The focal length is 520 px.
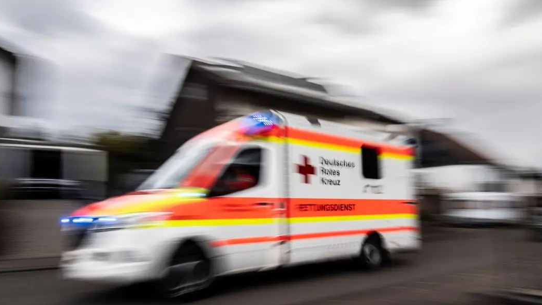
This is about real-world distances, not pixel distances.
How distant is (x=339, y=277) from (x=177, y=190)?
3.51 meters

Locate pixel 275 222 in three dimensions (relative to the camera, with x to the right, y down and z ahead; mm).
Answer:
(64, 1018, 7530)

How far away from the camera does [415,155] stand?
36.0ft

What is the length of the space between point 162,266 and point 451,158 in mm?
17033

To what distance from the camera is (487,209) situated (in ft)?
62.7

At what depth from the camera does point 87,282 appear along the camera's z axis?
269 inches

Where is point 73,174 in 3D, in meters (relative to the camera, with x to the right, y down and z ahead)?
(-9.08, 1.00, 23.91)

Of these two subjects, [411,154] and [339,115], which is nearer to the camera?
[411,154]

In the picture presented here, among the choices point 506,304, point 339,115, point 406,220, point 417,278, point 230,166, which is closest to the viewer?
point 506,304

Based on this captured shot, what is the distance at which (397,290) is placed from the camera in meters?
7.43

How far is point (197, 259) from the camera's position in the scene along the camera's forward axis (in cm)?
660

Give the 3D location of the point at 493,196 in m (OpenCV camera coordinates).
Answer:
(8.06, 1.59, 18.70)

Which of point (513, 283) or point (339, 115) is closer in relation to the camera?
point (513, 283)

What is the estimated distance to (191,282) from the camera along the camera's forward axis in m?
6.49

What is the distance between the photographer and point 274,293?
23.6ft

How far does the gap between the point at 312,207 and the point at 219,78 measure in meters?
11.9

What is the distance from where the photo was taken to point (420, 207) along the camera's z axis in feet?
75.2

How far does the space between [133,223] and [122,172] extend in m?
14.8

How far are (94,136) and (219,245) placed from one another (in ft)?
61.9

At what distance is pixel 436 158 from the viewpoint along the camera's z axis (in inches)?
800

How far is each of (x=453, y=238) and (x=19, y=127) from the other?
718 inches

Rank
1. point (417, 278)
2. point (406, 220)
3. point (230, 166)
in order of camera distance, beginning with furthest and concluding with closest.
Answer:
point (406, 220), point (417, 278), point (230, 166)

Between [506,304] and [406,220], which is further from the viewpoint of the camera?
[406,220]
